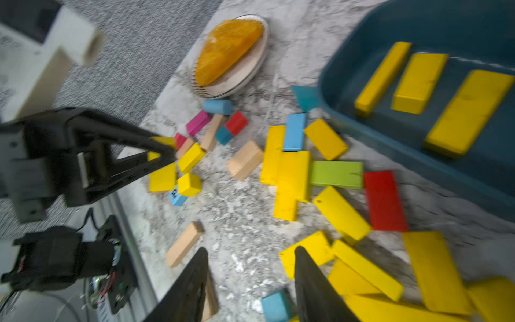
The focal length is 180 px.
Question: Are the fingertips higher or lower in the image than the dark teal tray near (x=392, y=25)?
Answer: Lower.

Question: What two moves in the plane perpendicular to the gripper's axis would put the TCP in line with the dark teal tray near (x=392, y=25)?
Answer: 181 mm right, then 125 mm up.

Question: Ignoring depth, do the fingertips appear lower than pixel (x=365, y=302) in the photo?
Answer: No.

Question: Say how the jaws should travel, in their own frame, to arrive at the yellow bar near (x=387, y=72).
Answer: 169 mm right, then 75 mm up, then 184 mm forward.

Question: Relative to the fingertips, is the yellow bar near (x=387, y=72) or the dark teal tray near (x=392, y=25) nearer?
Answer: The yellow bar.

